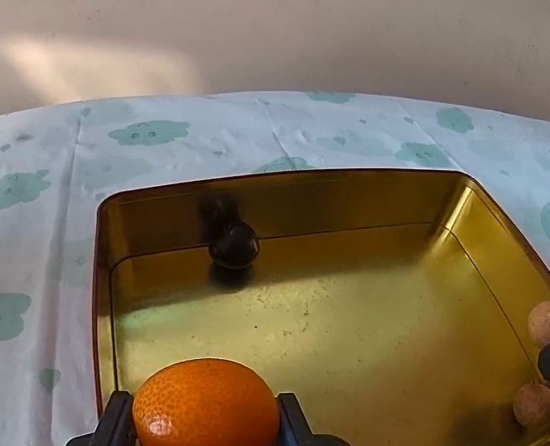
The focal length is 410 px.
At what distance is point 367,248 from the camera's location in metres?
0.26

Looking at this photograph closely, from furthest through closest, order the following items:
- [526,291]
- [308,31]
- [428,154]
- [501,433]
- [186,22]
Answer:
[308,31], [186,22], [428,154], [526,291], [501,433]

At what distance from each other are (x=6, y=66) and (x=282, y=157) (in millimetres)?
385

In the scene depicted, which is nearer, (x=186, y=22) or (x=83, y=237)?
(x=83, y=237)

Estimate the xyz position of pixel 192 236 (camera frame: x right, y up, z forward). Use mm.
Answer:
(-47, -7, 227)

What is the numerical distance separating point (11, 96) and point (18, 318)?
1.310ft

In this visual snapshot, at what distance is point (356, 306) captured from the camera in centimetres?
22.2

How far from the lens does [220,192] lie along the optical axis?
213 millimetres

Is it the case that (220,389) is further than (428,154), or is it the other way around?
(428,154)

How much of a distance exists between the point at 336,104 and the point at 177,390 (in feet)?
1.23

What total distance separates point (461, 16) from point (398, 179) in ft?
1.47

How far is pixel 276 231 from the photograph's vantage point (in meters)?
0.25

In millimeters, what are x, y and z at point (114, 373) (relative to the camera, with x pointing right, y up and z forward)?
(-73, -69, 167)

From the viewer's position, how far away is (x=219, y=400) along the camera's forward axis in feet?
0.30

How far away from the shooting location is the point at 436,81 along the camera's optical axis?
57.5cm

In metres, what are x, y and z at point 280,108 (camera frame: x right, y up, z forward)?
(0.009, 0.112, 0.388)

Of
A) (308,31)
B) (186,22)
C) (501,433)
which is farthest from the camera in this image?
(308,31)

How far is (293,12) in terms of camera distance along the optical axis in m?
0.47

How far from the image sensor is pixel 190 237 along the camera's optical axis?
227mm

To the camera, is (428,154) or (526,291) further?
(428,154)

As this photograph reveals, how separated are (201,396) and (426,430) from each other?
13.6cm

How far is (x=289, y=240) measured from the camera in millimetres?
252

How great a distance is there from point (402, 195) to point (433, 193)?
0.03 metres
